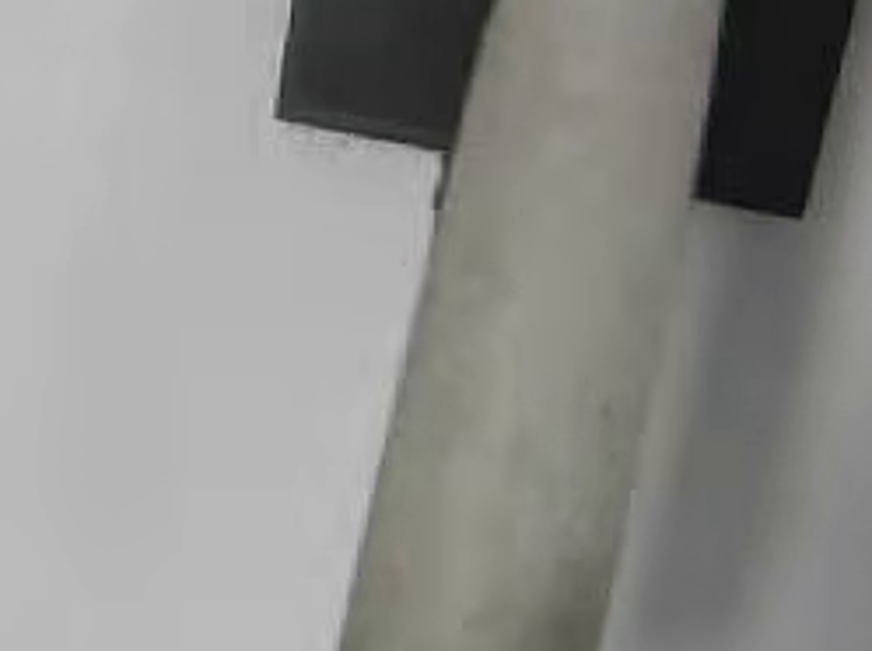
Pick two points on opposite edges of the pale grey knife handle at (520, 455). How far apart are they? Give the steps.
Real size ≈ 1.9 cm
Edge pixels: (391, 426), (636, 482)
Apparent size = √((636 - 391)² + (482 - 426)²) = 251 px
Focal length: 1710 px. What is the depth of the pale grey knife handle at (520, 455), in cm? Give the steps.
Distance = focal length · real size / apparent size = 1710 · 1.9 / 251 = 12.9 cm
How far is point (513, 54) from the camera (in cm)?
11.9
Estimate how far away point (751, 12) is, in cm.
24.5
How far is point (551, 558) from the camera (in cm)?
12.3
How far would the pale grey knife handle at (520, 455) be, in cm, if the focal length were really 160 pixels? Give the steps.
Distance = focal length · real size / apparent size = 160 · 1.9 / 251 = 1.2 cm
